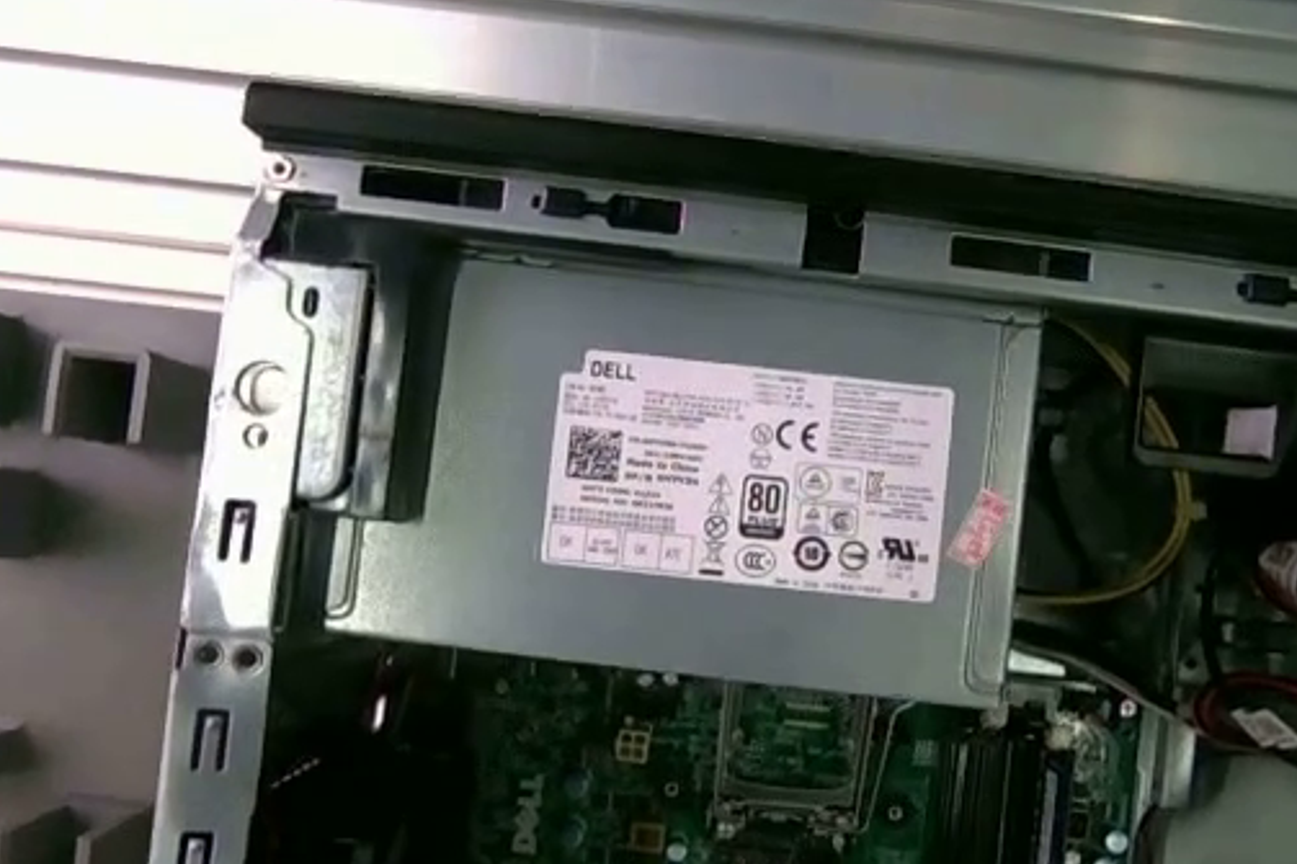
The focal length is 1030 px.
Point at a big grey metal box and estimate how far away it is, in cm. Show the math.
Position in the image: (705, 473)
Edge pixels: (438, 441), (1011, 510)
Apparent size = √((1011 − 438)² + (510 − 441)²) = 577 px
True size ≈ 11.4 cm
Depth = focal length × true size / apparent size = 1030 × 11.4 / 577 = 20.4 cm
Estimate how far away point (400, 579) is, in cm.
20.0
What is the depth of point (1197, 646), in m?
0.349
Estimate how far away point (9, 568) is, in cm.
34.8
